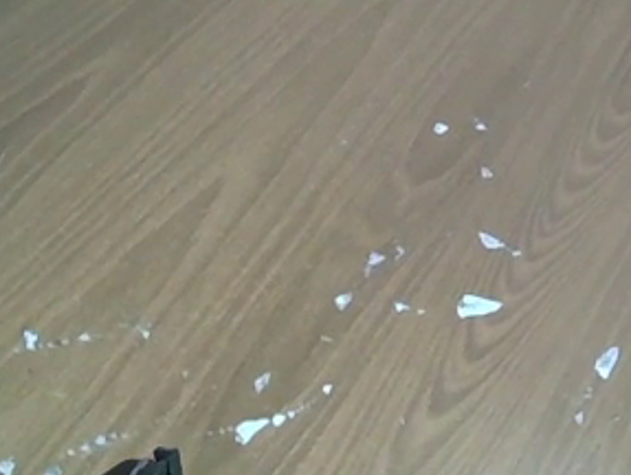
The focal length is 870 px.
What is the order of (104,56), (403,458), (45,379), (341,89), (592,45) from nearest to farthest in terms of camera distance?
(45,379), (403,458), (104,56), (341,89), (592,45)

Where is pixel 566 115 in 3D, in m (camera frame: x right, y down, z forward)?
(0.134, -0.065, 0.445)

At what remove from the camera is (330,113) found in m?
0.406

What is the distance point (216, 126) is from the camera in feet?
1.273

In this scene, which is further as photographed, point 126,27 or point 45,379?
point 126,27

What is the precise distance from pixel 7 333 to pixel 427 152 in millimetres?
196

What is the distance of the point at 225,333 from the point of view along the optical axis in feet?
1.163

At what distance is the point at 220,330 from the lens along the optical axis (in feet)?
1.161

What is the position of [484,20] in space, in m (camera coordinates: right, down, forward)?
(0.091, -0.117, 0.454)

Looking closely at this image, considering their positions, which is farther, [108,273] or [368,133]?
[368,133]

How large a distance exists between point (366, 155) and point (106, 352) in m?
0.143

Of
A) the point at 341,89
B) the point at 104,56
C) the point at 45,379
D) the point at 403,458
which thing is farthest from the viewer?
the point at 341,89

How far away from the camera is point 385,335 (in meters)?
0.371

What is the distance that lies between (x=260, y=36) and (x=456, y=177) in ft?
0.373

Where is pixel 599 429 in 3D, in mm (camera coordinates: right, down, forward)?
(129, 88, 381)

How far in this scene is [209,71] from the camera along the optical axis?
0.397m

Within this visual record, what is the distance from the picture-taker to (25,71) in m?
0.374

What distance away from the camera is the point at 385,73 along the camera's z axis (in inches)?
16.64

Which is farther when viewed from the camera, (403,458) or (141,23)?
(141,23)

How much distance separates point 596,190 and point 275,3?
0.187 m

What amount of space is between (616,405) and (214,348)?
18.5 centimetres

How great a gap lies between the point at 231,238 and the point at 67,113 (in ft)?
0.276

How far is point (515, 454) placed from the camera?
0.366 m
